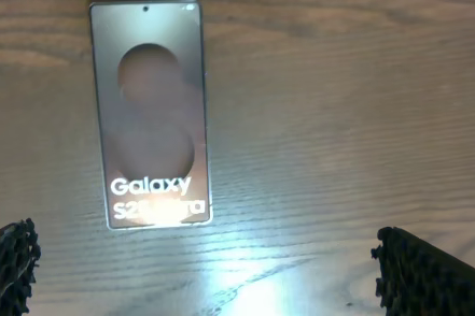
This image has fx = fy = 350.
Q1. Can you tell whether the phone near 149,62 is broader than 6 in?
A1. No

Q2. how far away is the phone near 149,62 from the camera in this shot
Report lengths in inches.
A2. Relative to the camera, the phone near 149,62 sits at a depth of 9.6 in.

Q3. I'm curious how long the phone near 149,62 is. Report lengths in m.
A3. The longest side of the phone near 149,62 is approximately 0.160 m.

